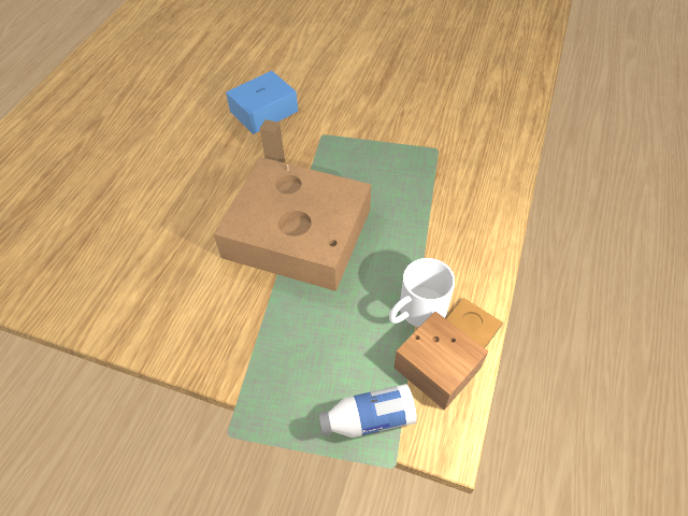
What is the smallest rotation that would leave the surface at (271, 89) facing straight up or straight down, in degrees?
0°

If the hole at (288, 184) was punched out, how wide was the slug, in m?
0.045 meters

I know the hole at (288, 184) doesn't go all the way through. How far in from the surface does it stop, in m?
0.013 meters

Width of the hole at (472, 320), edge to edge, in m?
0.032 meters

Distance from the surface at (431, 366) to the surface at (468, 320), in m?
0.137 meters

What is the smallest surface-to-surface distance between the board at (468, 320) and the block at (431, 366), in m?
0.014 meters

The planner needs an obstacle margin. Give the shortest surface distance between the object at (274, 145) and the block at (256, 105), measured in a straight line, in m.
0.082 meters

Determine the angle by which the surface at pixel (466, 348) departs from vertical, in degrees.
90°

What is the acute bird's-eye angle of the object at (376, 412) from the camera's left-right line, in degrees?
13°

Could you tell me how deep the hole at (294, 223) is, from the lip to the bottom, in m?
0.016 meters

